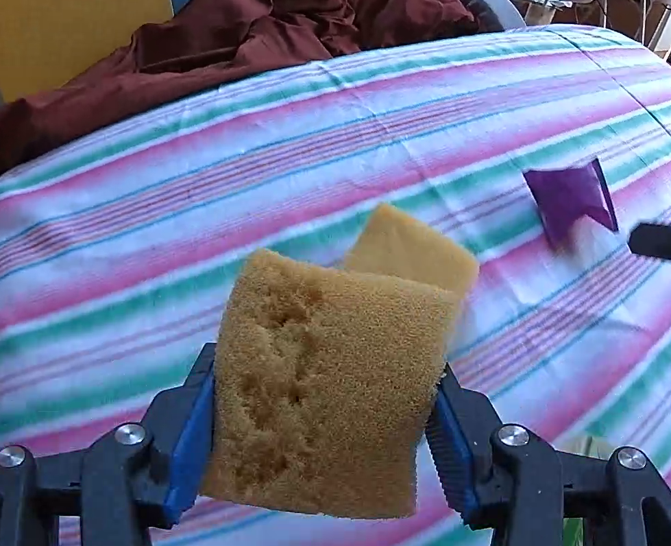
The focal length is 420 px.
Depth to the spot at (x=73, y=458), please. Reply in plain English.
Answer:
Relative to the camera, the spot at (x=73, y=458) sits at a depth of 6.8 centimeters.
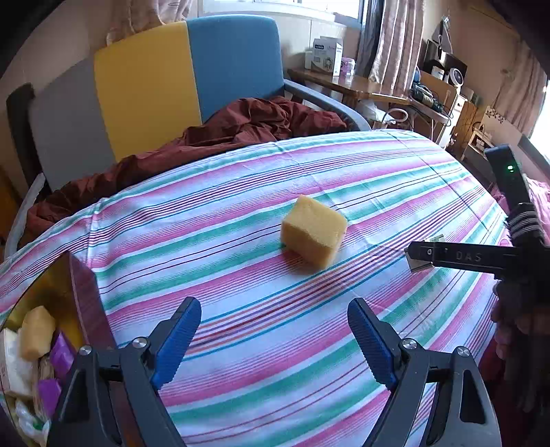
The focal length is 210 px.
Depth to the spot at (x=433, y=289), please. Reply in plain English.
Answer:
Relative to the camera, the spot at (x=433, y=289) sits at a depth of 20.5 centimeters.
